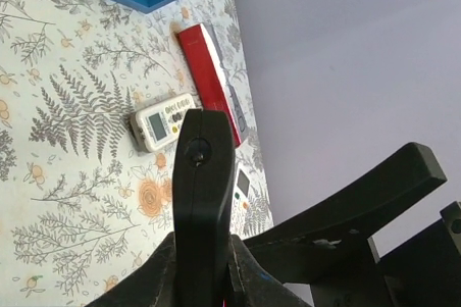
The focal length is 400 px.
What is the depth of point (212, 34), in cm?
58.0
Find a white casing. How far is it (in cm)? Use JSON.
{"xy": [171, 110], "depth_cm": 49.6}
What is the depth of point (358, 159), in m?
0.751
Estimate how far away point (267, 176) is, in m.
0.841
